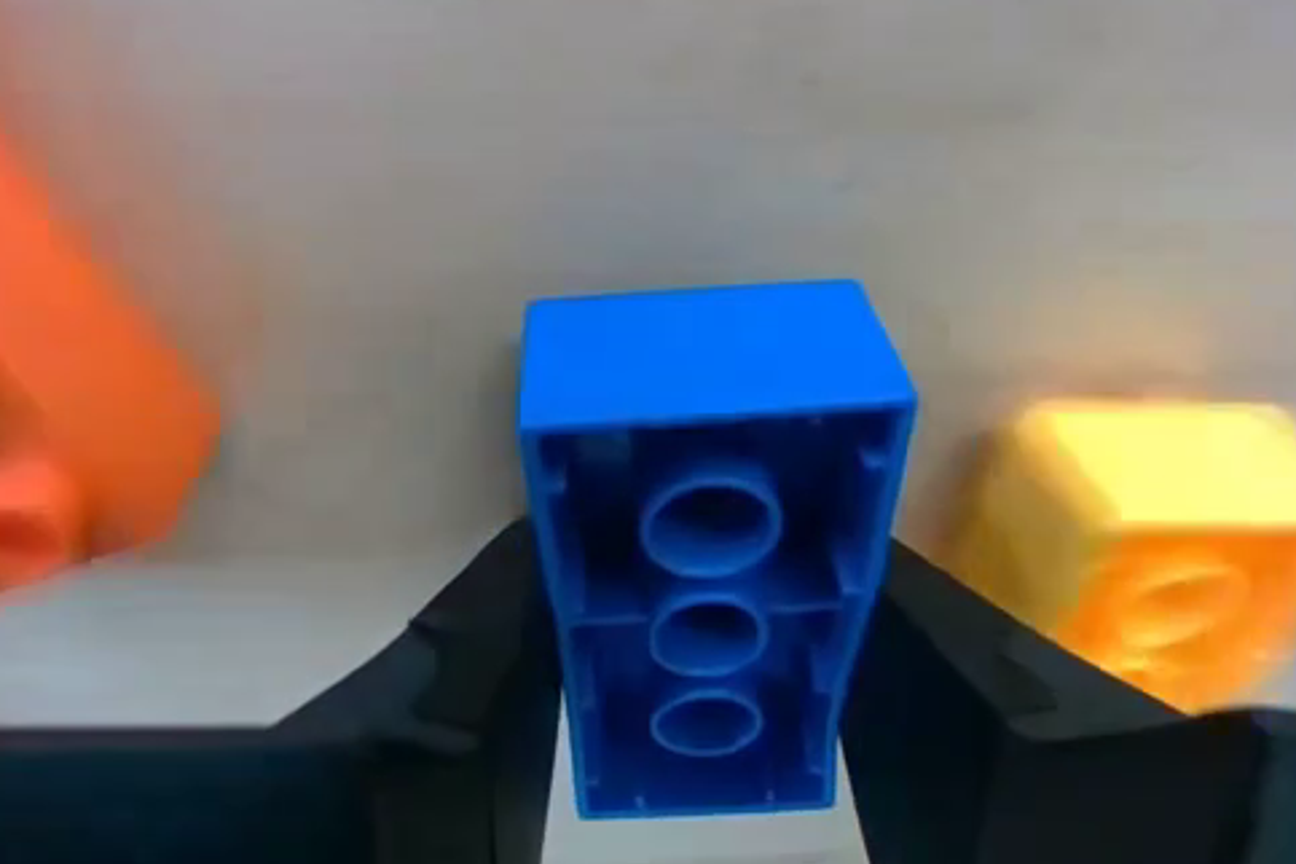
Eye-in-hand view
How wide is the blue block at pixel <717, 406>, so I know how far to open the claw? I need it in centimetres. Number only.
3.1
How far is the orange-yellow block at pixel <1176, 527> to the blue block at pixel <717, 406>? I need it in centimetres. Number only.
5.4
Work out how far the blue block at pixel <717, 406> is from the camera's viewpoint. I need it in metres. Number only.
0.072
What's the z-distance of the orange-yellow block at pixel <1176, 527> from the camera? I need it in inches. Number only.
3.5
